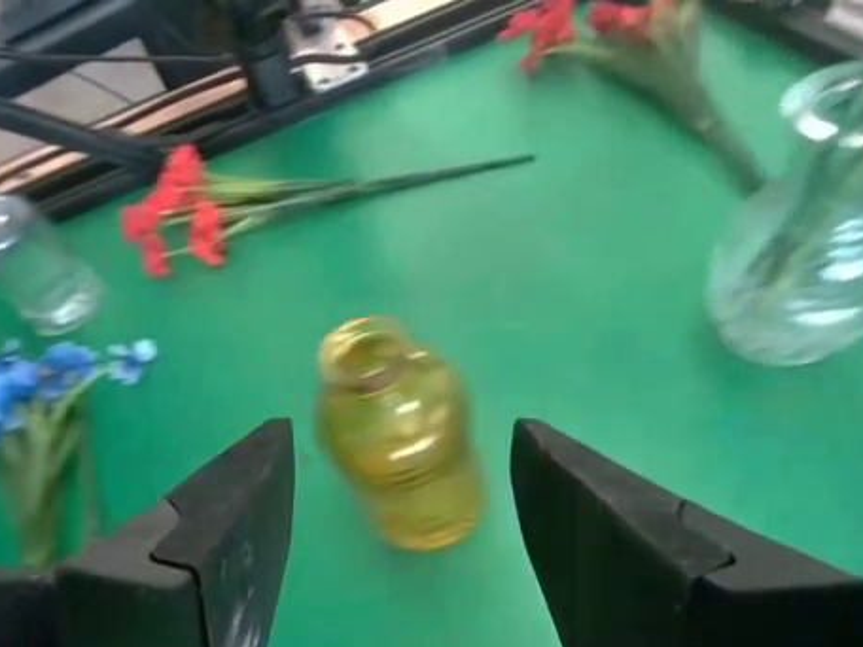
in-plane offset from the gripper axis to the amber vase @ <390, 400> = right by 0.5 centimetres; down by 4.6 centimetres
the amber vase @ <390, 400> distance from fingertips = 12.4 centimetres
